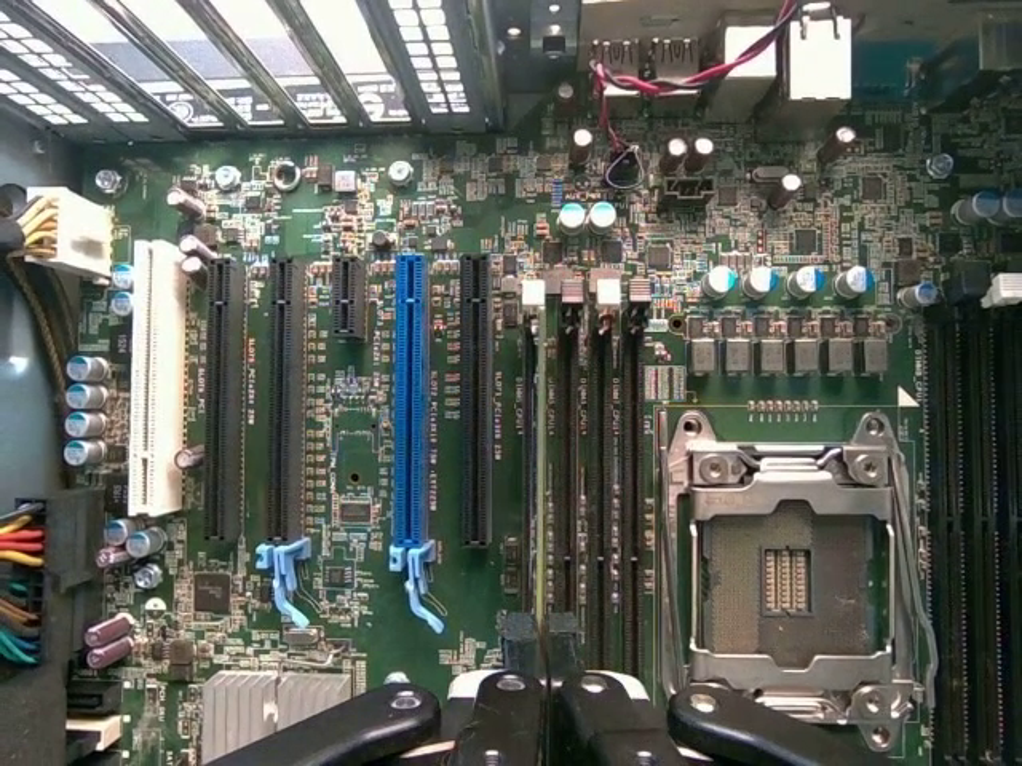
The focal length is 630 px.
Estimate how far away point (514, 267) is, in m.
0.204
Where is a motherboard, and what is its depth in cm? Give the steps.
Pixel: (435, 386)
Endpoints: (83, 435), (925, 434)
Span in the image = sqrt((925 - 83)**2 + (435 - 434)**2) = 842 px
Physical span ~ 27.0 cm
Distance = focal length * physical span / span in the image = 630 * 27.0 / 842 = 20.2 cm
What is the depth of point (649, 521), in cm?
19.8
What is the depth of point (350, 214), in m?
0.208
